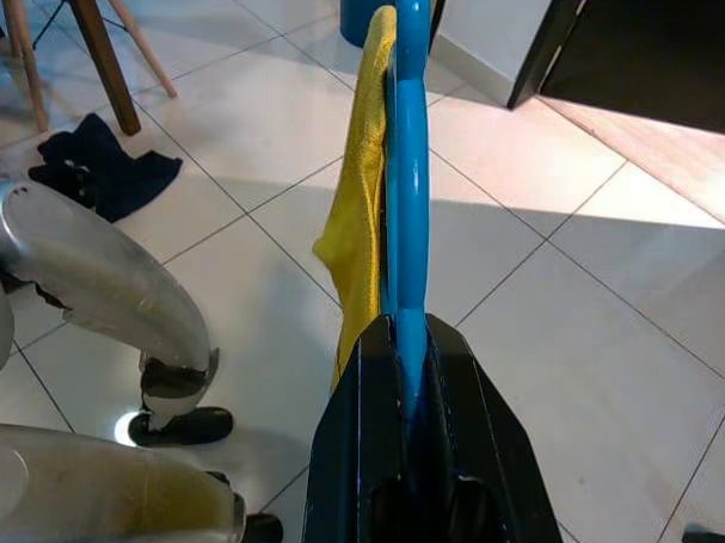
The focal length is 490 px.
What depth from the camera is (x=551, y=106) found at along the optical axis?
52.83 inches

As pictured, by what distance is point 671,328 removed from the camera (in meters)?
1.029

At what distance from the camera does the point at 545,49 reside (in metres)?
1.169

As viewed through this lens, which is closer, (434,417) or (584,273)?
(434,417)

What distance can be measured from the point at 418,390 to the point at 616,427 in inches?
39.30

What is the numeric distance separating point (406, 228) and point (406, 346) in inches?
0.87

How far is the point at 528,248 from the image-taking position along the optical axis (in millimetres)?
1108

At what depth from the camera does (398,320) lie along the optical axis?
0.291 ft

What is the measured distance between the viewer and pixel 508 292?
3.447ft

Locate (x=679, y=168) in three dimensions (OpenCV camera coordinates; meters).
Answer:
(0.828, -0.270, 1.246)

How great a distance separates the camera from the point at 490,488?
2.48 inches

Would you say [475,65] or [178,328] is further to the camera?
[475,65]

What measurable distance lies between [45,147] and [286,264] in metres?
0.632

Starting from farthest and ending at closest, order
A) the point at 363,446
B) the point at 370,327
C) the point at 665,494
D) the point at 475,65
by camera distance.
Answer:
the point at 475,65 → the point at 665,494 → the point at 370,327 → the point at 363,446

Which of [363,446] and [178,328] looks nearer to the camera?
[363,446]

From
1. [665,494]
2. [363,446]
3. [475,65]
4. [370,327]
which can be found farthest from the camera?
[475,65]

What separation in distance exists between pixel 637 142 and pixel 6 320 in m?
1.427

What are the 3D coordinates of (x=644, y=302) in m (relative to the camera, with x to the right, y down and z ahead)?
(0.621, 0.067, 1.057)

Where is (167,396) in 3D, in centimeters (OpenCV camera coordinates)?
(-25.0, 16.0, 61.6)

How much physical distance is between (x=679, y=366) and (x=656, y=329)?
8.5 cm

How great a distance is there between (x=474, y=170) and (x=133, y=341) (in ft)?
3.070

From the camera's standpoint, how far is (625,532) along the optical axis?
2.726 feet

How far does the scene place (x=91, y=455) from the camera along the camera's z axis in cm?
35.2
